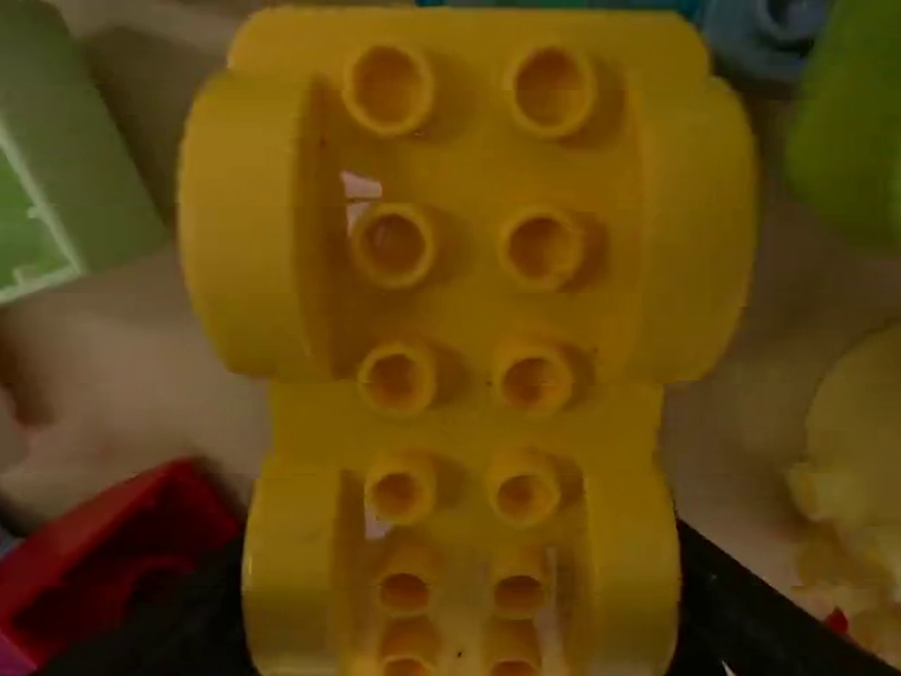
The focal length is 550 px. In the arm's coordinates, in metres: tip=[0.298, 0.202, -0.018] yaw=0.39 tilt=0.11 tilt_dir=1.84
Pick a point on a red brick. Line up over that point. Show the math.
Red brick: pixel (120, 555)
Spot straight below the gripper: (465, 542)
Offset right in the image ≈ -0.056 m
Offset up in the image ≈ 0.003 m
Image right, in the arm's axes = (cos(yaw), sin(yaw)) = (cos(0.39), sin(0.39)) = (0.925, 0.380)
Image up, in the arm's axes = (-sin(yaw), cos(yaw)) = (-0.380, 0.925)
Move = offset right × image right + offset up × image up = -0.056 × (0.925, 0.380) + 0.003 × (-0.380, 0.925) = (-0.053, -0.019) m
New position = tip + move = (0.298, 0.202) + (-0.053, -0.019) = (0.245, 0.183) m
Distance to move = √((-0.053)² + (-0.019)²) = 0.056 m
Already lined up (within 0.02 m)? 0.056 ≥ 0.02, so no
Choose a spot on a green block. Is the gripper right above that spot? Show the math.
Green block: pixel (72, 157)
Spot straight below the gripper: (465, 542)
Offset right in the image ≈ -0.047 m
Offset up in the image ≈ 0.064 m
Image right, in the arm's axes = (cos(yaw), sin(yaw)) = (cos(0.39), sin(0.39)) = (0.925, 0.380)
Image up, in the arm's axes = (-sin(yaw), cos(yaw)) = (-0.380, 0.925)
Move = offset right × image right + offset up × image up = -0.047 × (0.925, 0.380) + 0.064 × (-0.380, 0.925) = (-0.068, 0.041) m
New position = tip + move = (0.298, 0.202) + (-0.068, 0.041) = (0.230, 0.243) m
Distance to move = √((-0.068)² + 0.041²) = 0.079 m
Lined up (within 0.02 m)? 0.079 ≥ 0.02, so no
